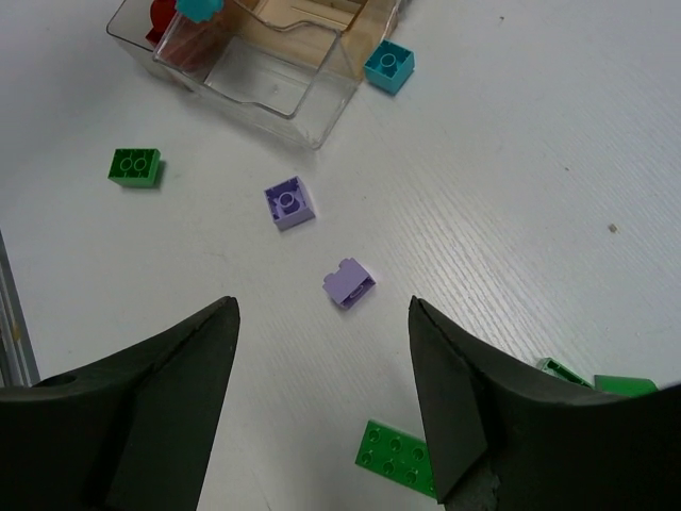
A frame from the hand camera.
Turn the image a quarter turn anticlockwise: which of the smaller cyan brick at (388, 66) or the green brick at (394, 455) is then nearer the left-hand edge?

the smaller cyan brick

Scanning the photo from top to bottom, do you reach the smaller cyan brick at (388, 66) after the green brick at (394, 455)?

no

